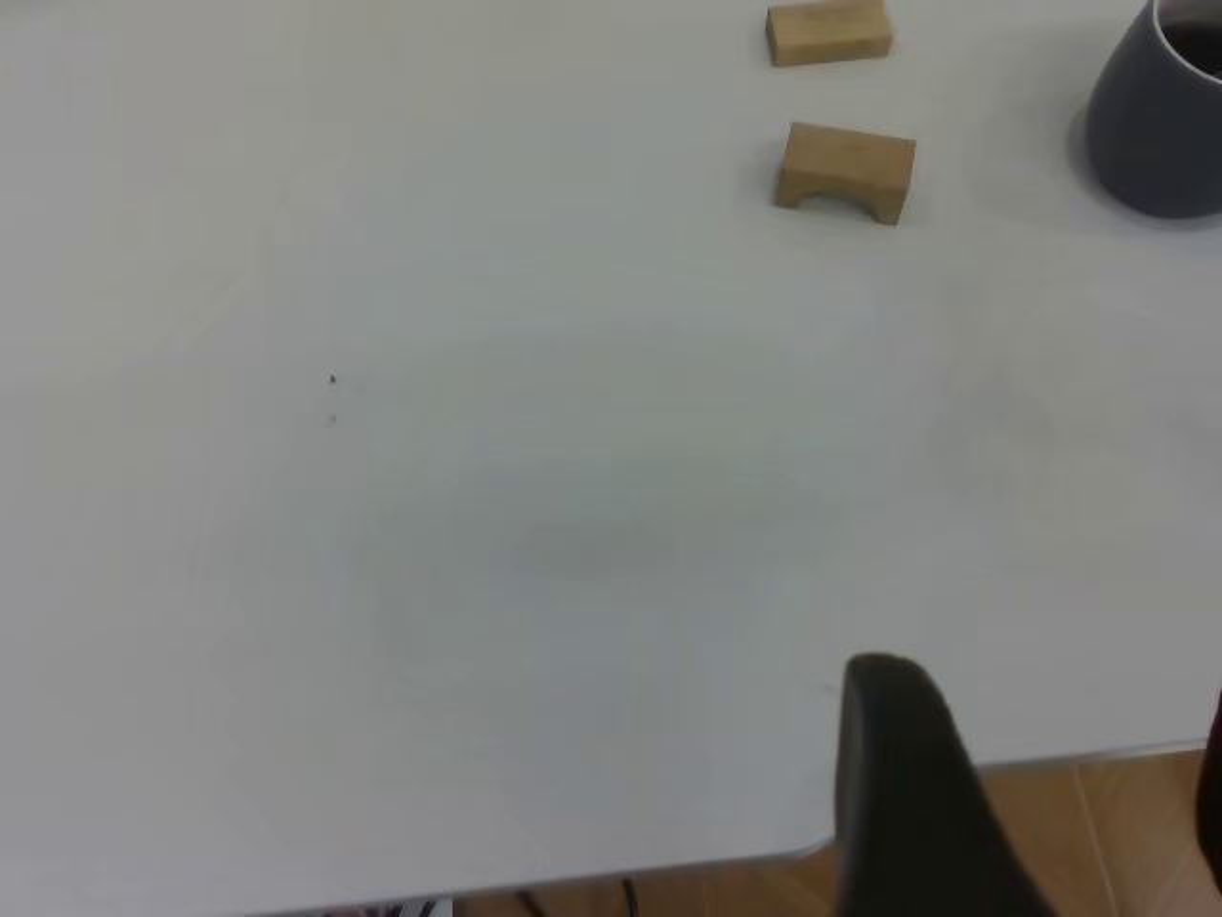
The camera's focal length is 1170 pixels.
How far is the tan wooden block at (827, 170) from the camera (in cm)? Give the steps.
Real span: about 6.0 cm
Opposite edges: (783, 163), (907, 183)
Span in the image = sqrt((907 - 783)^2 + (183 - 163)^2) = 126 px
Depth = focal length * real span / span in the image = 1170 * 6.0 / 126 = 55.7 cm
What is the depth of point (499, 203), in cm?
60.2
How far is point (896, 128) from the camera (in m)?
0.617
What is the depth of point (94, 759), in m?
0.476
